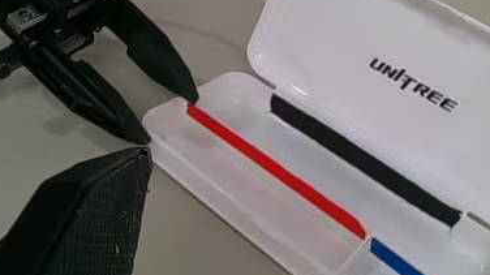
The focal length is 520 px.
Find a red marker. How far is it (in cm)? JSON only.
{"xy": [295, 183], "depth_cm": 26.8}
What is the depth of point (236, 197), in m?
0.251
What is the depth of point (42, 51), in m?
0.251
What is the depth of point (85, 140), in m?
0.267
